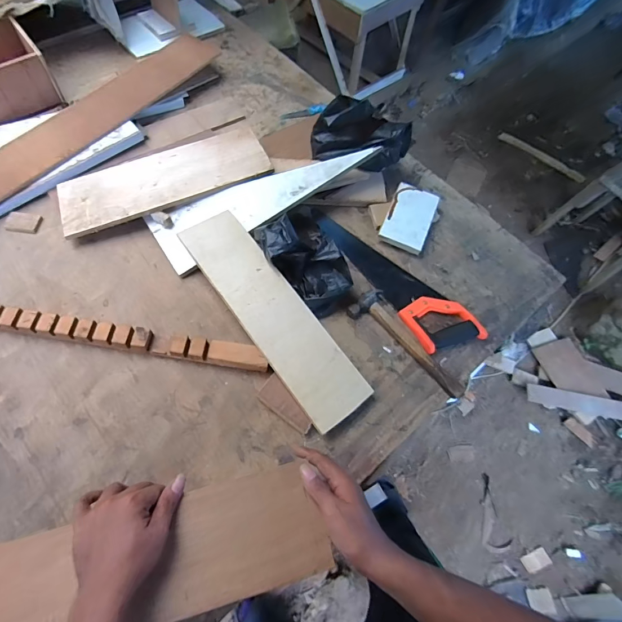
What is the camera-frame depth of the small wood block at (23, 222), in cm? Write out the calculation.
Opposite edges: (4, 220), (40, 225)
Real size across the line of sight ≈ 7.8 cm
Size in pixels = √((40 − 4)² + (225 − 220)²) = 36 px
Focal length ≈ 360 px
Distance from the camera = focal length × real size / size in pixels = 360 × 7.8 / 36 = 78.0 cm
